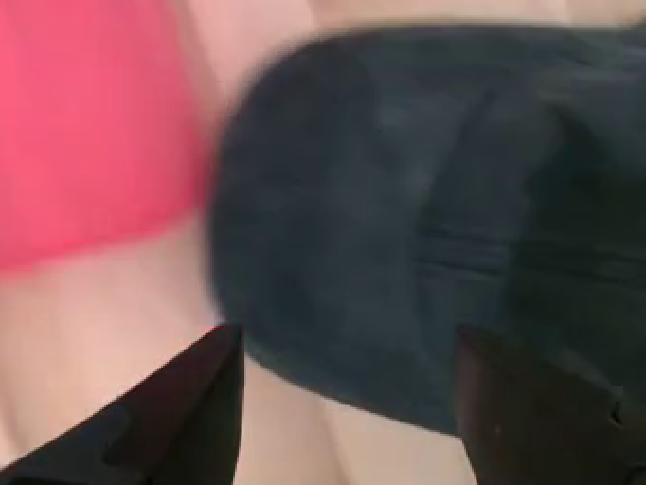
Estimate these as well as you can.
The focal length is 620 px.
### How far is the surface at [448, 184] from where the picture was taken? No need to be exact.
Around 21 cm.

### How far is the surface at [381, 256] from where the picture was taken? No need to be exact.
Around 22 cm.

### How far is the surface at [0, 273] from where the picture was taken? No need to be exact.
Around 26 cm.

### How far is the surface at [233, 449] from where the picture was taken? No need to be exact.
Around 9 cm.

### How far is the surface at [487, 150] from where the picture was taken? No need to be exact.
Around 21 cm.

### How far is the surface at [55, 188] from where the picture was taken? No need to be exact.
Around 25 cm.

